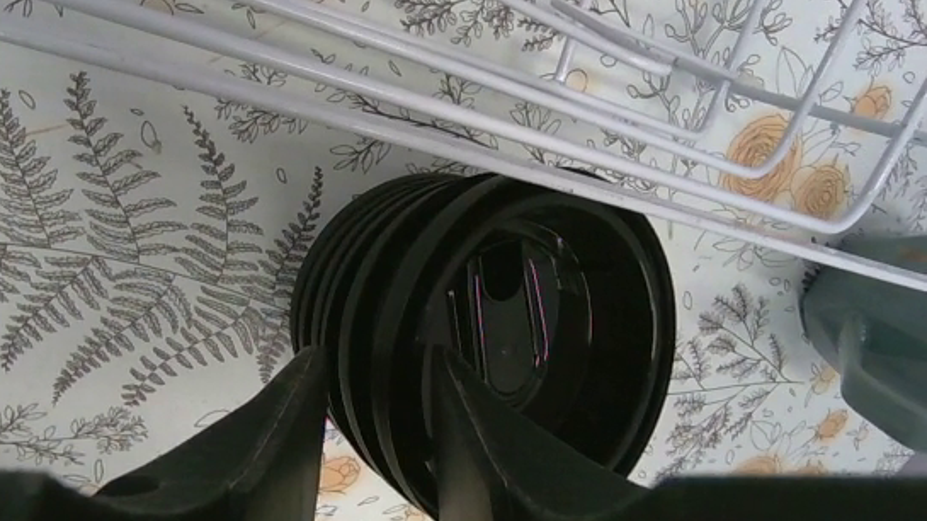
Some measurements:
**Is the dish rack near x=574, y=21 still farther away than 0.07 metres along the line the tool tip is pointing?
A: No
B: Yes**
B

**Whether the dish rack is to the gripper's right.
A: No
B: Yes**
B

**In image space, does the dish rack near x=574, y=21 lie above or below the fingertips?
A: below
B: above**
B

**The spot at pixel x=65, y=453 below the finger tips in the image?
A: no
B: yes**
B

